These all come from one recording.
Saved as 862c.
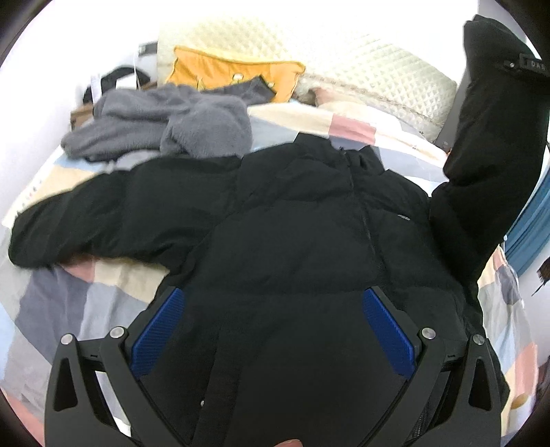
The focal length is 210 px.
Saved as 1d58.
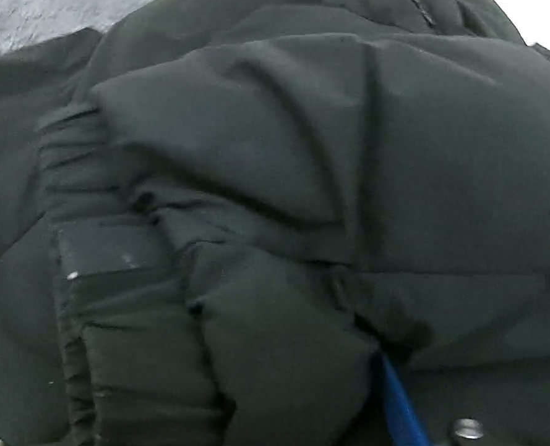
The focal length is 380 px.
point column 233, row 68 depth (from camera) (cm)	10.0
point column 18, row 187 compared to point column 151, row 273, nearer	point column 151, row 273
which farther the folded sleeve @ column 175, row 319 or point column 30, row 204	point column 30, row 204
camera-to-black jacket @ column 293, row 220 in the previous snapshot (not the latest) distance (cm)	30.1
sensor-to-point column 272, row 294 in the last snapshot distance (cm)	8.3
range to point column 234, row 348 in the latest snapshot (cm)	7.5
